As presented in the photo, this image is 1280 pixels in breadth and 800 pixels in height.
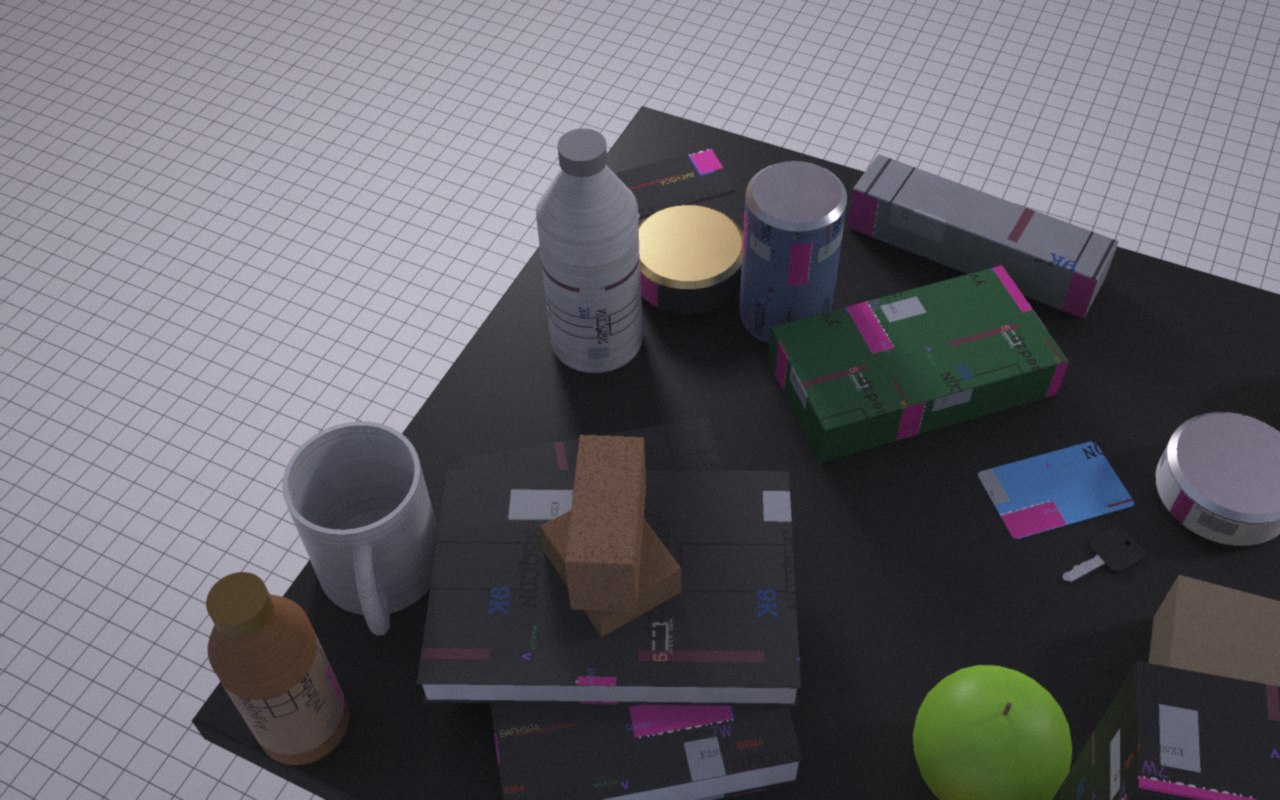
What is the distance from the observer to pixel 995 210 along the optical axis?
0.95 m

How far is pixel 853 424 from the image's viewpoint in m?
0.84

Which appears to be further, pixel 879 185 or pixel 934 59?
pixel 934 59

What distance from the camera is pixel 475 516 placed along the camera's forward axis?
2.545ft

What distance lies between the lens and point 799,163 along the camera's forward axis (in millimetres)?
864

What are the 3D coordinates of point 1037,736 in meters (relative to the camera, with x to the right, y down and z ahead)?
(0.204, 0.172, 0.666)

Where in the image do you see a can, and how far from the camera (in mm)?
(690, 259), 932 mm

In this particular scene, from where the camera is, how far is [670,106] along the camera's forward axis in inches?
87.81

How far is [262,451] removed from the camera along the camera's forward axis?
5.906 feet

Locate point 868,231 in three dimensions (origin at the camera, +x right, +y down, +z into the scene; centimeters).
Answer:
(17.4, -12.8, 98.8)

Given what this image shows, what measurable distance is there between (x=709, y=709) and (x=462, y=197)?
4.936 feet

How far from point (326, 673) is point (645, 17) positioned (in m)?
1.89

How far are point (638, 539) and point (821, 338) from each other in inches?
9.90

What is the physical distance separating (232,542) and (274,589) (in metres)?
0.10

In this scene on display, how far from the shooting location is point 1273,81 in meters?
2.23

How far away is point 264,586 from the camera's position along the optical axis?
648 millimetres

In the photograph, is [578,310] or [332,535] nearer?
[332,535]

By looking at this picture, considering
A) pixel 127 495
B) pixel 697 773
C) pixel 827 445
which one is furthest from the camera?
pixel 127 495

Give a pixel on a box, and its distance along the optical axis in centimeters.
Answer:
(914, 362), 86.6 centimeters
